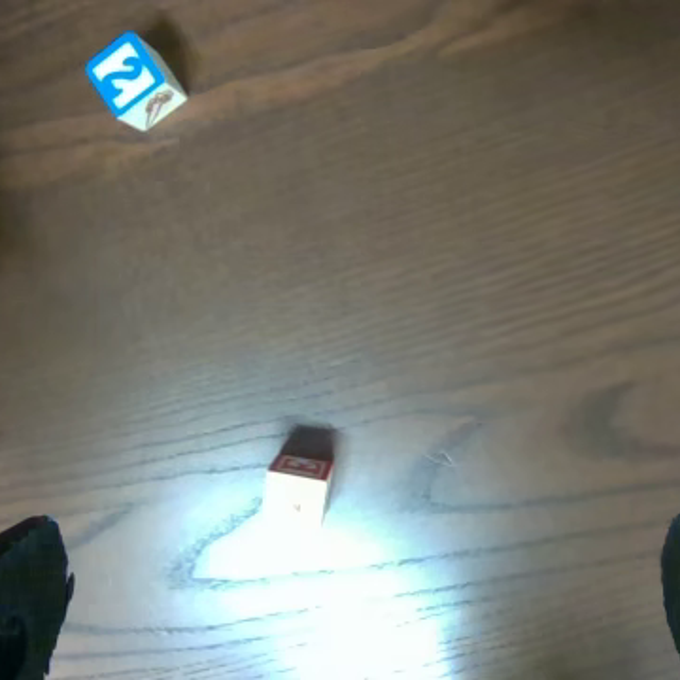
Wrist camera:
From the image, the width of the cube seen at (299, 475) is estimated at 1.2 inches.
From the image, the width of the block seen at (131, 76) is estimated at 1.3 inches.
The cube seen at (299, 475) has a depth from the camera of 11.8 inches.
